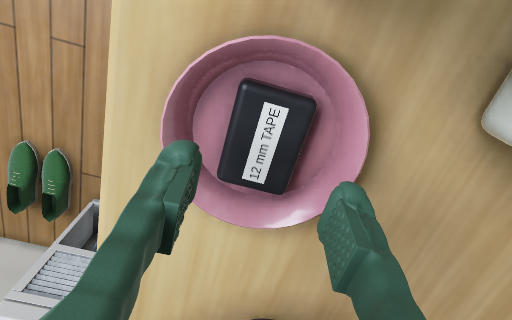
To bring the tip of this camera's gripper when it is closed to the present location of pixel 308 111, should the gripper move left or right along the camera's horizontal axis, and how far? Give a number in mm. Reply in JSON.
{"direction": "right", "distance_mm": 26}

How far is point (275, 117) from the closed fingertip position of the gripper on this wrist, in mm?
54

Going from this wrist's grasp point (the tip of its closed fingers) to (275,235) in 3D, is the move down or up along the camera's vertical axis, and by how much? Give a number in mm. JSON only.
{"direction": "down", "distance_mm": 43}

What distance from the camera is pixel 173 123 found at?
7.05 inches

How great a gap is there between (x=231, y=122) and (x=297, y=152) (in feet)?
0.140

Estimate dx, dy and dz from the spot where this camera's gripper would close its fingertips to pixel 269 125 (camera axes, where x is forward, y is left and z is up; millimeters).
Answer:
(40, -5, 34)

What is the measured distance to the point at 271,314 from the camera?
27.5 cm

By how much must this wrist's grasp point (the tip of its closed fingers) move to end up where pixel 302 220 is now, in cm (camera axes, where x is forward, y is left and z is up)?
(6.6, -2.7, -2.5)

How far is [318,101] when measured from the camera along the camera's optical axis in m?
0.184

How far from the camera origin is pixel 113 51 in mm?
179

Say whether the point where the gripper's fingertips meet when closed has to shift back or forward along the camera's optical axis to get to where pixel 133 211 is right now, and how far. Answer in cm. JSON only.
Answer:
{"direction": "back", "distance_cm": 4.6}

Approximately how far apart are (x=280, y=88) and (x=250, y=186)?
0.206 ft

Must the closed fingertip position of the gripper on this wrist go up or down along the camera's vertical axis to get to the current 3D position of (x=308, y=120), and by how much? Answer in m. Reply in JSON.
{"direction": "up", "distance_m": 0.036}

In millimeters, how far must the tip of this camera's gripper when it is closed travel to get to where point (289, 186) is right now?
79

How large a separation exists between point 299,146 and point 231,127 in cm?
4.1

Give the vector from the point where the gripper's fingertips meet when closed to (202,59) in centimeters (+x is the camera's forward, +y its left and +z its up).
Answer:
(2.2, 3.0, 6.5)

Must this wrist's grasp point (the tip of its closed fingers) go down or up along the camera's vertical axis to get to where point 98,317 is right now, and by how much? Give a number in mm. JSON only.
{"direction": "down", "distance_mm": 16}

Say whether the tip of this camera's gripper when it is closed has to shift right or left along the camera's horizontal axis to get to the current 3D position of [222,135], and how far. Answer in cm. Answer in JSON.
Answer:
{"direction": "left", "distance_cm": 2.4}

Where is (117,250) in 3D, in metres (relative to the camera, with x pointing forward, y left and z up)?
(0.075, 0.034, -0.022)

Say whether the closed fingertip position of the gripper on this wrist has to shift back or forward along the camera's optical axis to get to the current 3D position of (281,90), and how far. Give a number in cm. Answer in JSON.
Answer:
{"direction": "forward", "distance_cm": 3.5}
